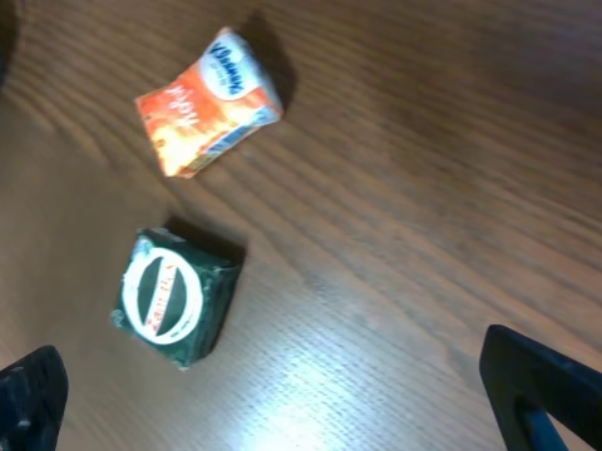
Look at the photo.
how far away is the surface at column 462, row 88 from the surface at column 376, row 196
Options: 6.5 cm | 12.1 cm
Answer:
6.5 cm
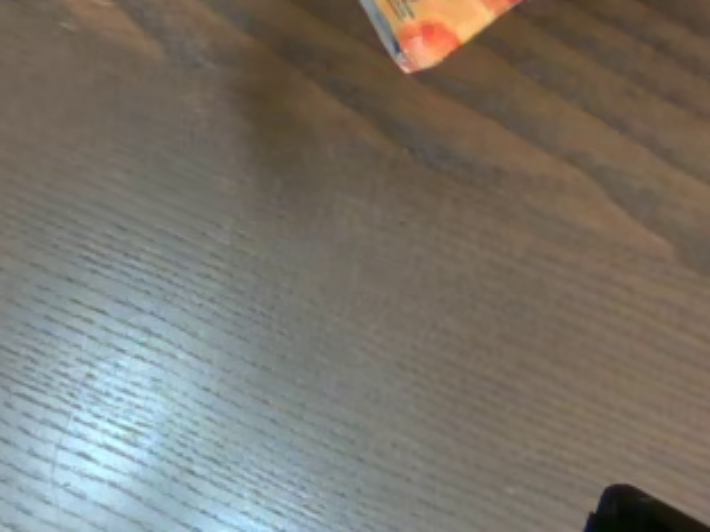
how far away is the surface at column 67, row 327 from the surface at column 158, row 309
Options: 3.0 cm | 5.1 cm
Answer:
3.0 cm
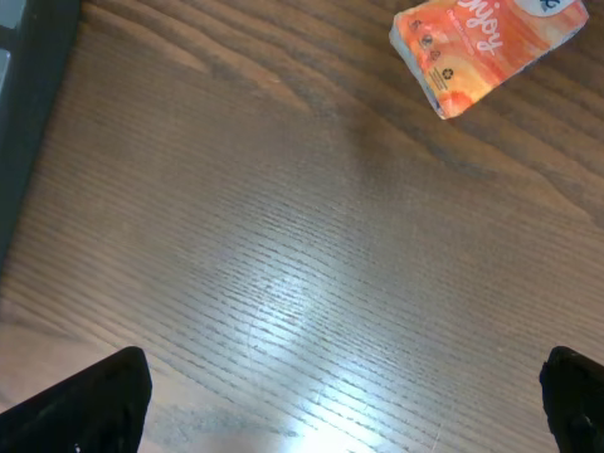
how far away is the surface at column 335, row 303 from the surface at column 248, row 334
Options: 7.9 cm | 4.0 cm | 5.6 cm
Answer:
5.6 cm
